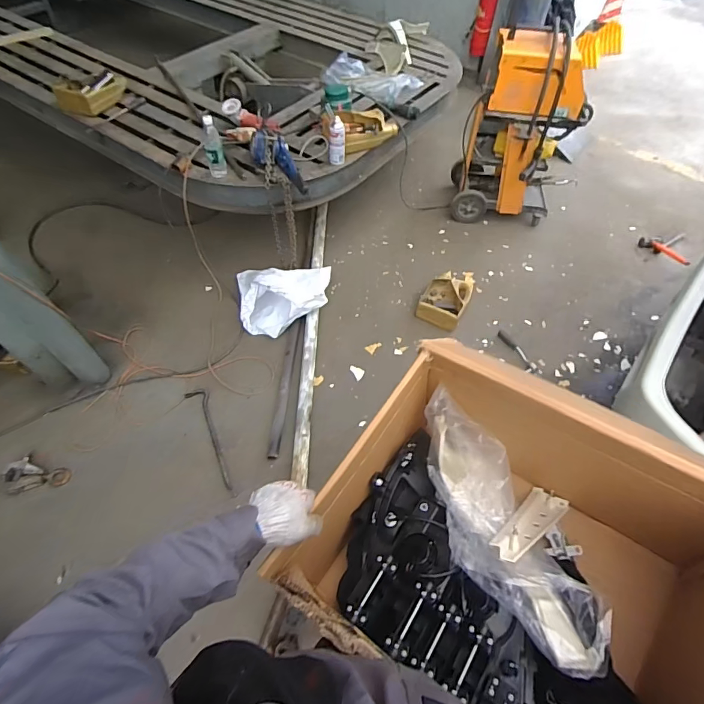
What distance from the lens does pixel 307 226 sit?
2.307m

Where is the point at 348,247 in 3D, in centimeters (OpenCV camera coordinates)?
(-1.8, -56.1, 226.6)

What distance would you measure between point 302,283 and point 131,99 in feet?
4.066

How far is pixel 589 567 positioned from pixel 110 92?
2.614 m

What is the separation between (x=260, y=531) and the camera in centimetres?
54.2

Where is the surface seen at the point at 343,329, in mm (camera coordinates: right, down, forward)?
(-40, -103, 1935)

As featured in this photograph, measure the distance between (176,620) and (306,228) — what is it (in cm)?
208.3

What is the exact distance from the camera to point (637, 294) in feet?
7.014

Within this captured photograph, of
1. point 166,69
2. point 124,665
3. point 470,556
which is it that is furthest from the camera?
point 166,69

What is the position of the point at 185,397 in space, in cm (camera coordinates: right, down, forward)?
(-67.3, 18.3, 171.1)

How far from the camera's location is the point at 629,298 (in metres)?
2.114

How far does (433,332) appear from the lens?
6.343 ft

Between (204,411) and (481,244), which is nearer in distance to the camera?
(204,411)

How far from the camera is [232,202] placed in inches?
73.85

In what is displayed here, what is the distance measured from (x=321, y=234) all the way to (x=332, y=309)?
0.521 meters

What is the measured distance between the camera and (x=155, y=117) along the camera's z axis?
2.046m

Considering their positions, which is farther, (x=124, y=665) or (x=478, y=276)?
(x=478, y=276)

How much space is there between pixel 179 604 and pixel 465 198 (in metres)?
2.335

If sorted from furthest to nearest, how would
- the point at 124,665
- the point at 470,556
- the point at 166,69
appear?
the point at 166,69, the point at 470,556, the point at 124,665

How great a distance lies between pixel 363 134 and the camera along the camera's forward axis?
1.879m

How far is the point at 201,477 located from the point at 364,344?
0.856 meters

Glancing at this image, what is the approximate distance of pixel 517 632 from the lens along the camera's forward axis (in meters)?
0.672

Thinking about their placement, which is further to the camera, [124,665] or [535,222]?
[535,222]
